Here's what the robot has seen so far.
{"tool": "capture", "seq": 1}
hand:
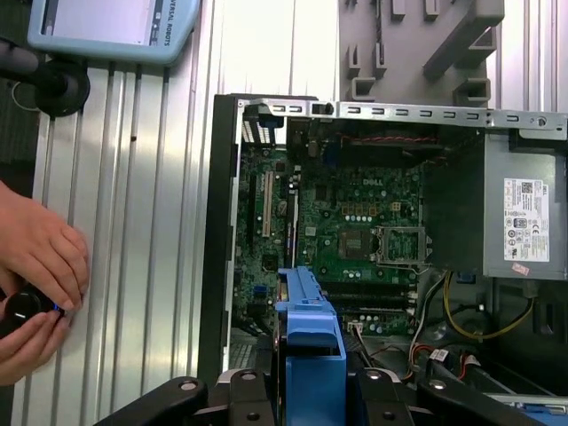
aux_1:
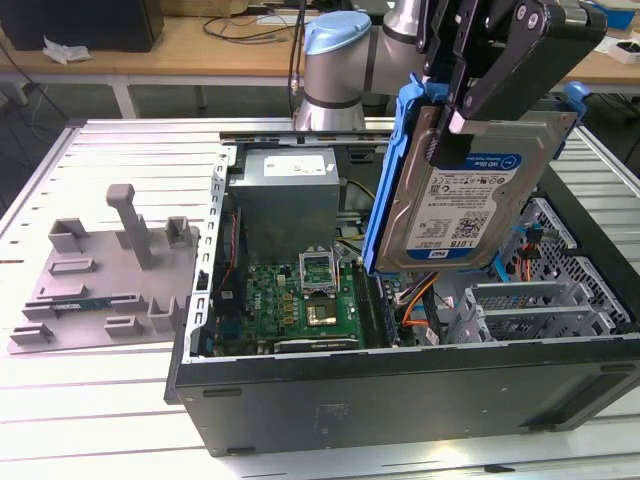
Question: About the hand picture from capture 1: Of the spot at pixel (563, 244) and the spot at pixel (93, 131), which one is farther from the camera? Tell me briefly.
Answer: The spot at pixel (93, 131) is more distant.

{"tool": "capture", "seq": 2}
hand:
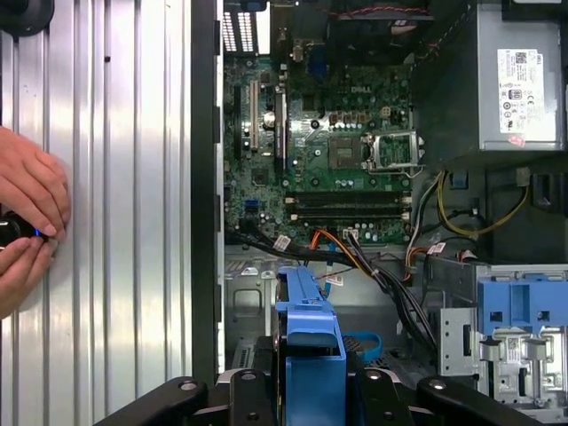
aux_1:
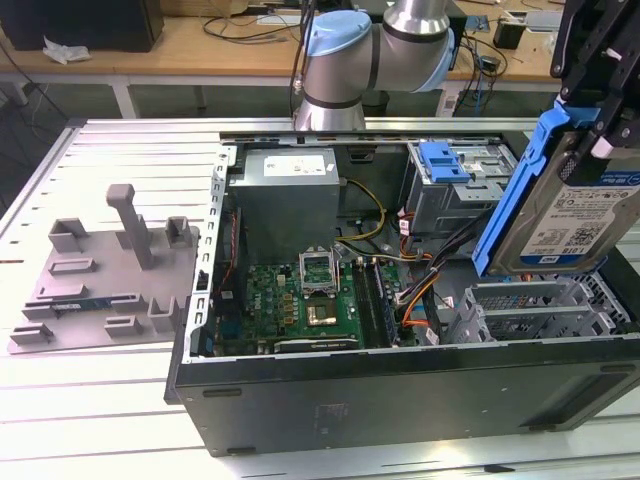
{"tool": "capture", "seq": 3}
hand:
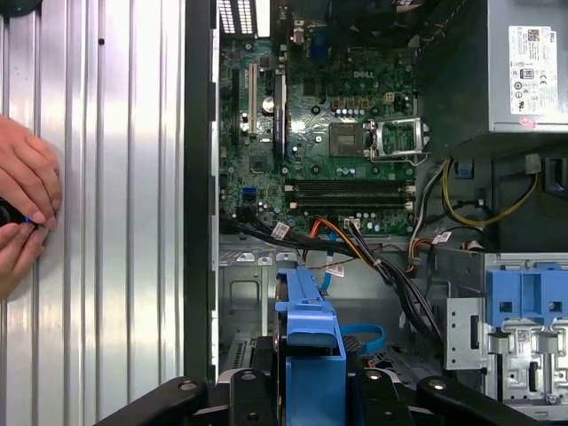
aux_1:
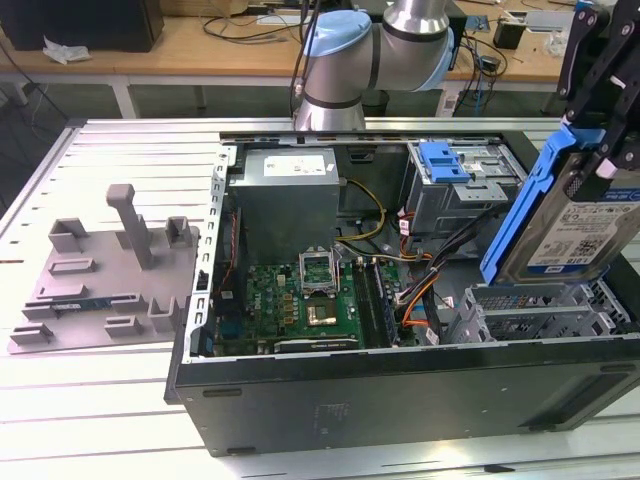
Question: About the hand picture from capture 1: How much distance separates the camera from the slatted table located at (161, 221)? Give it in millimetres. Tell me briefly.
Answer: About 493 mm.

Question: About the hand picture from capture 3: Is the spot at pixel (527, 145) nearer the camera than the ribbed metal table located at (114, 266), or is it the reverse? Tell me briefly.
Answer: The spot at pixel (527, 145) is closest.

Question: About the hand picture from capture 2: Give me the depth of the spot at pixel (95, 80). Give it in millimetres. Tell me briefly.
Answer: It's about 469 mm away.

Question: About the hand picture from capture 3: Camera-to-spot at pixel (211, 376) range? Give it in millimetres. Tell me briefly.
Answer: 281 mm.

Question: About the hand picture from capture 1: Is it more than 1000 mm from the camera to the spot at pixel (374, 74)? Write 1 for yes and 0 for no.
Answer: 0

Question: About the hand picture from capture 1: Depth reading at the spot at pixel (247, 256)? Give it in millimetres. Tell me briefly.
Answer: Estimated at 469 mm.

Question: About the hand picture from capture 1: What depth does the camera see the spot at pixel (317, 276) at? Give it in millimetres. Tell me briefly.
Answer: 469 mm, roughly.

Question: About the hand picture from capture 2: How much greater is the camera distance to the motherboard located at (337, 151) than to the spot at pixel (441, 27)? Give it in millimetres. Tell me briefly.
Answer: The motherboard located at (337, 151) sits 90 mm further back.

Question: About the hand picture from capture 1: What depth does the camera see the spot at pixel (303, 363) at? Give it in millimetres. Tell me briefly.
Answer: I'd estimate 126 mm.

